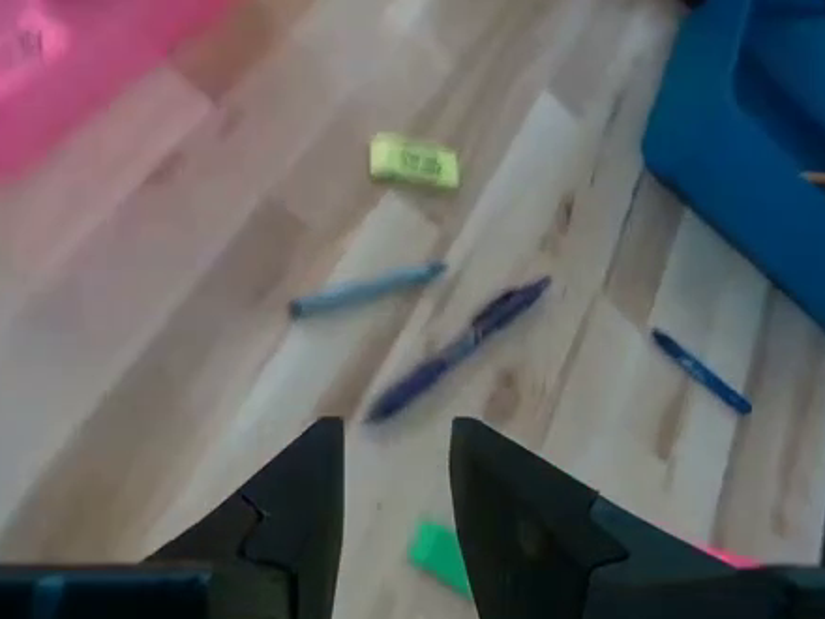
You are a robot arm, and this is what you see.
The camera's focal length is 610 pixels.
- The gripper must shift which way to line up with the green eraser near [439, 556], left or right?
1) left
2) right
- 2) right
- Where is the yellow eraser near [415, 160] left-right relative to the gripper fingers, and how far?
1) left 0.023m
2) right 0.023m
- 2) right 0.023m
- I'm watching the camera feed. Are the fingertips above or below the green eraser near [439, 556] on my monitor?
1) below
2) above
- 2) above
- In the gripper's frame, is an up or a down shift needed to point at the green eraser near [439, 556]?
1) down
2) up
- 1) down
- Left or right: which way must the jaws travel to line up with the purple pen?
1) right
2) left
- 1) right
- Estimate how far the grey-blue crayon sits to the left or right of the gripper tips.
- left 0.004m
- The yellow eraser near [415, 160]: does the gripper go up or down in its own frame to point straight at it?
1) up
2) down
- 1) up
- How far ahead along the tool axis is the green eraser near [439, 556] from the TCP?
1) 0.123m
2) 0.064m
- 1) 0.123m
